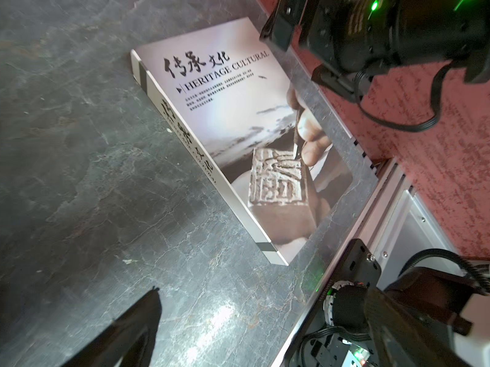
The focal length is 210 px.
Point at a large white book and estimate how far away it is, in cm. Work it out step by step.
Location: (211, 77)
Edge pixels: (182, 34), (315, 229)
Apparent span = sqrt((315 - 182)^2 + (229 - 34)^2) = 236 px
Real span: about 27.0 cm
Distance = focal length * real span / apparent span = 210 * 27.0 / 236 = 24.0 cm
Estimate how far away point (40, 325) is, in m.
0.166
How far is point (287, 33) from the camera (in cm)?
19.2
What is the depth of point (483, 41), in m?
0.122
